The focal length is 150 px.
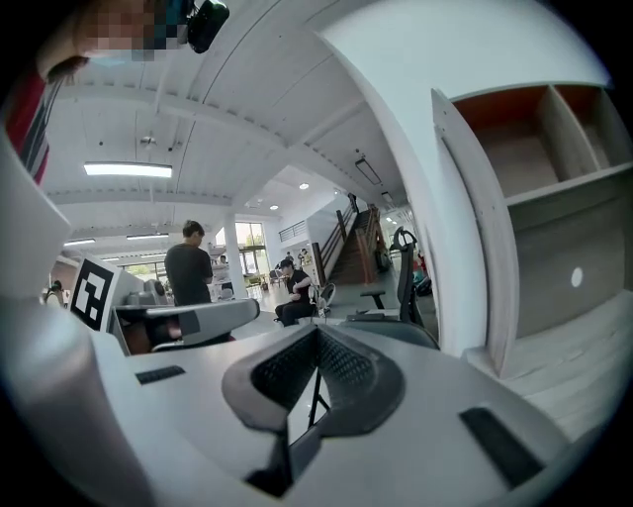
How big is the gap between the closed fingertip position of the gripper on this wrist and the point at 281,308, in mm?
2046

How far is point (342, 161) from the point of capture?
8.593 ft

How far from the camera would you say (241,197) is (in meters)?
2.81

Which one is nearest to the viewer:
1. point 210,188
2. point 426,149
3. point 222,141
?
point 426,149

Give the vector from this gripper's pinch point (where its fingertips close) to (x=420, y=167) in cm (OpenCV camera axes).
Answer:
(27.4, -27.4, 21.1)

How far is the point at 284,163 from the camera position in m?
2.07

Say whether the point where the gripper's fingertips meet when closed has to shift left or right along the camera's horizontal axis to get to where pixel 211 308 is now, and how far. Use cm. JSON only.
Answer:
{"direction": "left", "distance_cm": 7.0}

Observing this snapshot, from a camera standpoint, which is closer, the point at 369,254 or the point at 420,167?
the point at 420,167

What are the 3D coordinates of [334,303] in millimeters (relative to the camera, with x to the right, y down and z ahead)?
(249, 805, 2273)

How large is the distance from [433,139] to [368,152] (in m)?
2.70

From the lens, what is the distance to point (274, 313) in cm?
230.1

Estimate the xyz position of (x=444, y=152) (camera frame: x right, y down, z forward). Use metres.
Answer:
(0.312, -0.247, 0.265)

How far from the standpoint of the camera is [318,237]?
420.1 cm

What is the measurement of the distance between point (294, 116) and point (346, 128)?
79.1 centimetres

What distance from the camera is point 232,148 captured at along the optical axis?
5.668 ft

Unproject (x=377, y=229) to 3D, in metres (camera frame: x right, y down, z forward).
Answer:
(1.850, -0.730, 4.537)

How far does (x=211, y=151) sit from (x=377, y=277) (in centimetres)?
407.9

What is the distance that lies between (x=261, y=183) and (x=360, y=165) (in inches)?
68.76

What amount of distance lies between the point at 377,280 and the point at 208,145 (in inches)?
155.10

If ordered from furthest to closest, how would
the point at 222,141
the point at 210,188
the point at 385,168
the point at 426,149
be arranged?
1. the point at 385,168
2. the point at 210,188
3. the point at 222,141
4. the point at 426,149

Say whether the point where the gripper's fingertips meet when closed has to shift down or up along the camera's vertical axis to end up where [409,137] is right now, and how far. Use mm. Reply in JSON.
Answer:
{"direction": "up", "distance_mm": 365}

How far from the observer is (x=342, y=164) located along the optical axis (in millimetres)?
2712

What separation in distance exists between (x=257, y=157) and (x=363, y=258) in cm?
275.7

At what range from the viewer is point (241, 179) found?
2530 millimetres

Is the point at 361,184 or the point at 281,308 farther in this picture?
the point at 361,184

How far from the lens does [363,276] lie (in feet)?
11.07

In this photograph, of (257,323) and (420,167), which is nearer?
(420,167)
